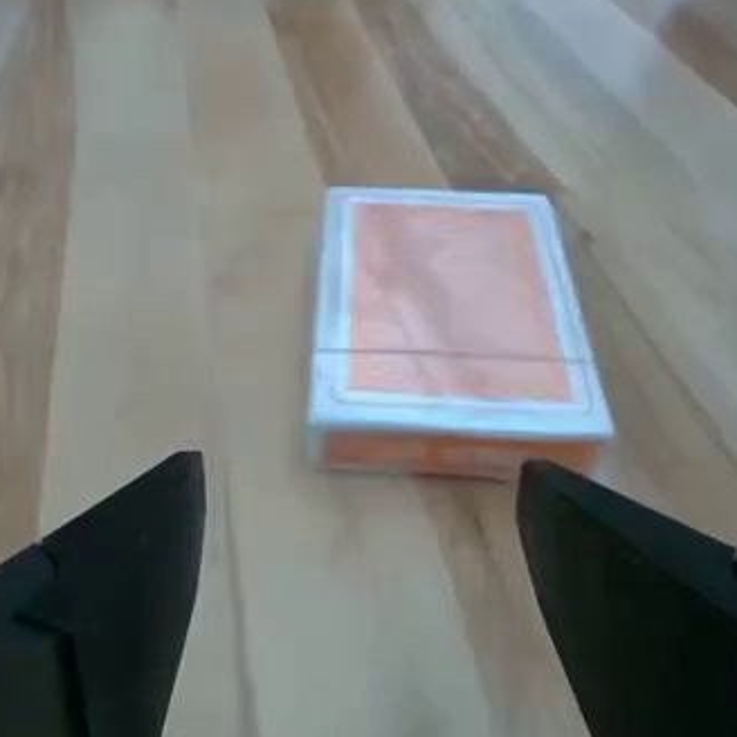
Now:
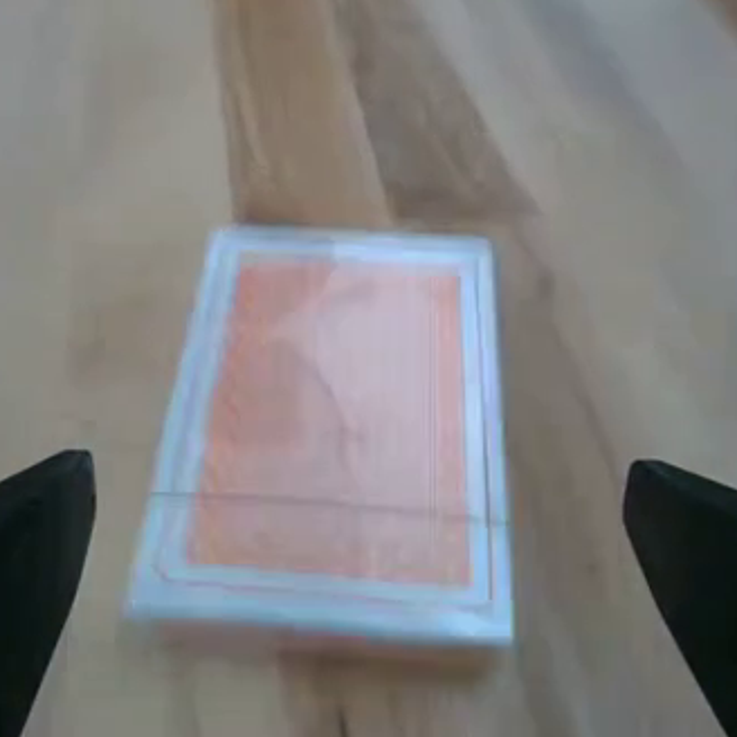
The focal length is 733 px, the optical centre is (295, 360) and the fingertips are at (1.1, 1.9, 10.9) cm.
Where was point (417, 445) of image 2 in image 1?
[516, 317]
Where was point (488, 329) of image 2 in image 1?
[557, 247]
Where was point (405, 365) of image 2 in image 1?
[495, 270]
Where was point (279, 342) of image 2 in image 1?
[397, 255]
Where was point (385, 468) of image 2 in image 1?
[494, 331]
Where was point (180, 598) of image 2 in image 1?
[351, 412]
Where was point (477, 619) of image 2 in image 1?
[583, 420]
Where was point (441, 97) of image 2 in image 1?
[480, 117]
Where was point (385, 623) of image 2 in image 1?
[513, 423]
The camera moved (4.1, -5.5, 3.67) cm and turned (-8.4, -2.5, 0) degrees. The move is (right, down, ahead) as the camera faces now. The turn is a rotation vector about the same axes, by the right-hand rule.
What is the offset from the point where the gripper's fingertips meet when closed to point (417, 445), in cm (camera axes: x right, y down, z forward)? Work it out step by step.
Match in image 1: (516, 317)
Lens distortion: small
Without the rotation = (516, 317) rotated by (8.4, 2.5, 0) degrees = (556, 206)
Parallax in y = 206 - 445 = -239 px
Pixels from centre = 206 - 360 = -154 px
Depth = (focal length * move down - pixels from centre * move ahead) / parallax = (733 * (-5.5) - (-154) * 3.67) / (-239) = (-4031.5 - (-565.18)) / (-239) = -3466.32 / (-239) = 14.5 cm
Right of the camera = (x - centre x) * depth / focal length = (417 - 295) * 14.5 / 733 = 2.4 cm
Down from the camera = (y - centre y) * depth / focal length = (445 - 360) * 14.5 / 733 = 1.7 cm
From the fingertips = (right, down, depth) - fingertips = (2.4, 1.7, 14.5) - (1.1, 1.9, 10.9) = (1.3, -0.2, 3.6) cm
Would closing now pinch that exact spot? no
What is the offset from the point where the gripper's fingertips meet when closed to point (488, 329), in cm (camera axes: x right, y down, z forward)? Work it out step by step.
Match in image 1: (557, 247)
Lens distortion: small
Without the rotation = (557, 247) rotated by (8.4, 2.5, 0) degrees = (604, 131)
Parallax in y = 131 - 329 = -198 px
Pixels from centre = 131 - 360 = -229 px
Depth = (focal length * move down - pixels from centre * move ahead) / parallax = (733 * (-5.5) - (-229) * 3.67) / (-198) = (-4031.5 - (-840.43)) / (-198) = -3191.07 / (-198) = 16.1 cm
Right of the camera = (x - centre x) * depth / focal length = (488 - 295) * 16.1 / 733 = 4.2 cm
Down from the camera = (y - centre y) * depth / focal length = (329 - 360) * 16.1 / 733 = -0.7 cm
From the fingertips = (right, down, depth) - fingertips = (4.2, -0.7, 16.1) - (1.1, 1.9, 10.9) = (3.1, -2.6, 5.2) cm
Would closing now pinch that exact spot? no
